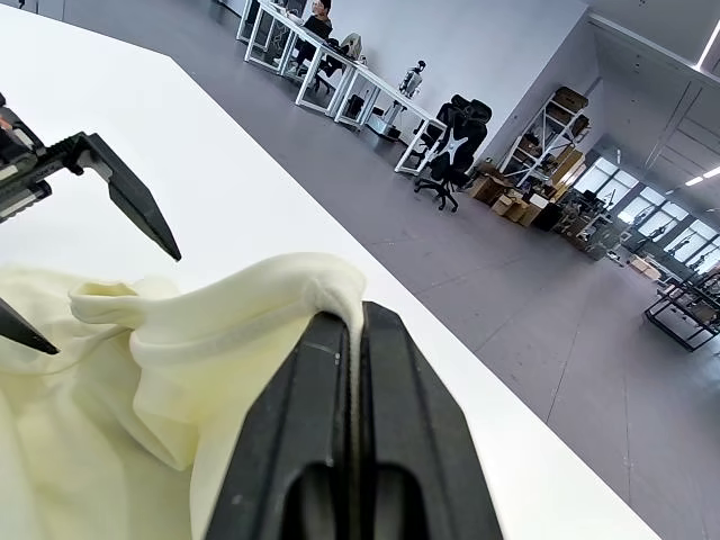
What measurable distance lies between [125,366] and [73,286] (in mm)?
82

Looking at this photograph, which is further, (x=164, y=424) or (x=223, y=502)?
(x=164, y=424)

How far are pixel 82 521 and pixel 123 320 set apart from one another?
9.8 cm

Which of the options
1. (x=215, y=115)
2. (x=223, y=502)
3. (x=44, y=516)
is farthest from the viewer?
(x=215, y=115)

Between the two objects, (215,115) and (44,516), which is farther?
(215,115)

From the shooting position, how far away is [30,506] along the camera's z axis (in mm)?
148

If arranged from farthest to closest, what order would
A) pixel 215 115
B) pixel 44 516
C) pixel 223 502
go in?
pixel 215 115, pixel 44 516, pixel 223 502

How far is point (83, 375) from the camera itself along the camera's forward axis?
20.0 cm

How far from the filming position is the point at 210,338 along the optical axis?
0.120 m

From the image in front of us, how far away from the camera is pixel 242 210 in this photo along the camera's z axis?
437 mm

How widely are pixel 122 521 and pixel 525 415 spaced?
412mm

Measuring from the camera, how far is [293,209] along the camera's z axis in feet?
1.663

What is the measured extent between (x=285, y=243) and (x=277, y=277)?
1.139ft

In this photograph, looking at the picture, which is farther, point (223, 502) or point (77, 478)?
point (77, 478)

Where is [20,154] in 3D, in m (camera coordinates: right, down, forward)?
(-0.175, -0.070, 0.173)

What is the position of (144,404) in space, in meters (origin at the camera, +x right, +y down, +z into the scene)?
(-0.113, 0.061, 0.180)

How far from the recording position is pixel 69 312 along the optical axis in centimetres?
22.4

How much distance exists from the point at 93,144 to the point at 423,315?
1.265ft

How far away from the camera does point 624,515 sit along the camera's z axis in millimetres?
370

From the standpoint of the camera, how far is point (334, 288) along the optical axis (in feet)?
0.279

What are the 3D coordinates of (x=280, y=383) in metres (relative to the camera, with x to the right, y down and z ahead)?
(-0.015, 0.018, 0.064)

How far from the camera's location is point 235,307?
10.9 cm
